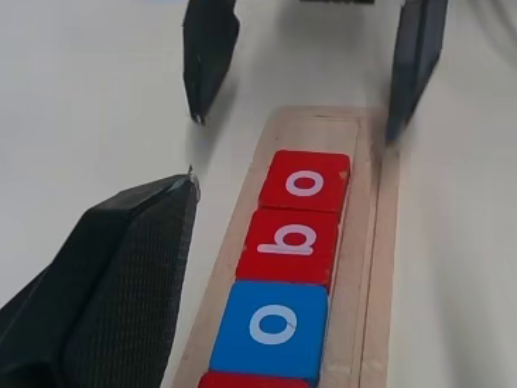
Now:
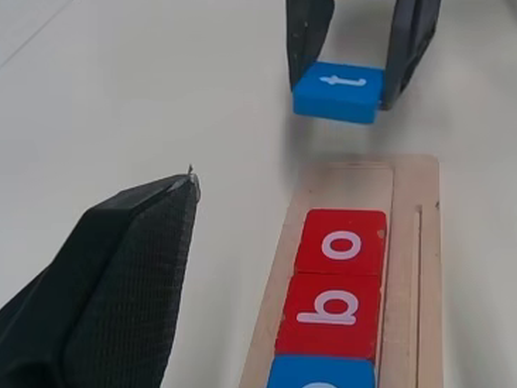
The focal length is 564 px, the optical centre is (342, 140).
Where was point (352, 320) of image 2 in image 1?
[309, 251]
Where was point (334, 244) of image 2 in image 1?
[297, 182]
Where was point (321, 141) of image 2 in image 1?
[286, 95]
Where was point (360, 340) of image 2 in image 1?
[316, 269]
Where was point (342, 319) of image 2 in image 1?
[300, 250]
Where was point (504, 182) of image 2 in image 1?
[464, 135]
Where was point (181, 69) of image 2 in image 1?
[156, 22]
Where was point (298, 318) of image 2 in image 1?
[259, 248]
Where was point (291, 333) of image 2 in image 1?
[251, 262]
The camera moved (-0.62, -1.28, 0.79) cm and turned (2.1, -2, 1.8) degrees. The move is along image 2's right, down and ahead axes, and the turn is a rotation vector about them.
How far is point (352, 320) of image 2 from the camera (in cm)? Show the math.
Same point in image 1: (309, 251)
Lens distortion: small
With the camera's turn undone = (309, 251) rotated by (-2.1, 2, -1.8) degrees = (332, 273)
Shift in y = 273 − 320 = -47 px
Pixels from centre = 273 − 140 = 133 px
Depth = (focal length × move down − pixels from centre × move ahead) / shift = (564 × (-1.28) − 133 × 0.79) / (-47) = (-721.92 − 105.07) / (-47) = -826.99 / (-47) = 17.6 cm
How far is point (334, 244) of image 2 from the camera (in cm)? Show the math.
Same point in image 1: (297, 182)
Lens distortion: small
With the camera's turn undone = (297, 182) rotated by (-2.1, 2, -1.8) degrees = (318, 204)
Shift in y = 204 − 244 = -40 px
Pixels from centre = 204 − 140 = 64 px
Depth = (focal length × move down − pixels from centre × move ahead) / shift = (564 × (-1.28) − 64 × 0.79) / (-40) = (-721.92 − 50.56) / (-40) = -772.48 / (-40) = 19.3 cm
